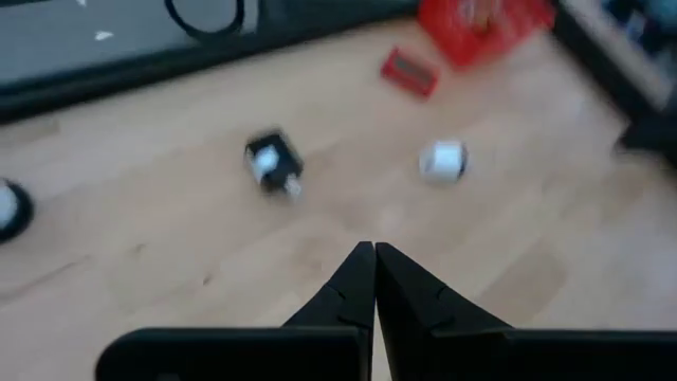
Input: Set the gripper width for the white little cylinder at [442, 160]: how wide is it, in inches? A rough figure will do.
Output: Approximately 2 inches.
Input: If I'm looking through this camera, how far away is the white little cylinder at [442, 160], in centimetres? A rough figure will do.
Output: I'd say 32 centimetres.
